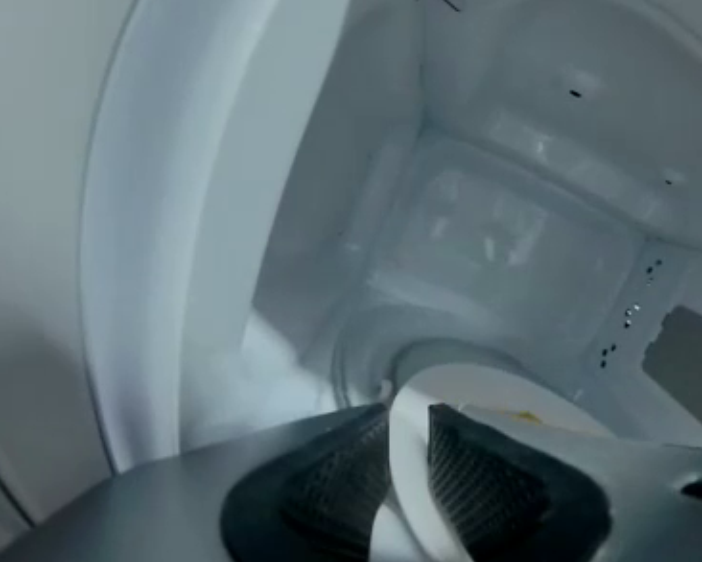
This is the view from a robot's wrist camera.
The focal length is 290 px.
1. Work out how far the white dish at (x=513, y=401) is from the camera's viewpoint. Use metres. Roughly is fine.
Roughly 0.13m.
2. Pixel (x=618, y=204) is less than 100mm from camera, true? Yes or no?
No.
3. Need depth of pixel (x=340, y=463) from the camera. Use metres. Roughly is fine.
Roughly 0.08m.
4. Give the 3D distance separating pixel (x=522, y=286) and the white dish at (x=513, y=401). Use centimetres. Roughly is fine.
Roughly 18cm.
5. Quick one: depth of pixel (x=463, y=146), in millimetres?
Roughly 247mm.
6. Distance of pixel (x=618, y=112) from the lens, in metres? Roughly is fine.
Roughly 0.10m.
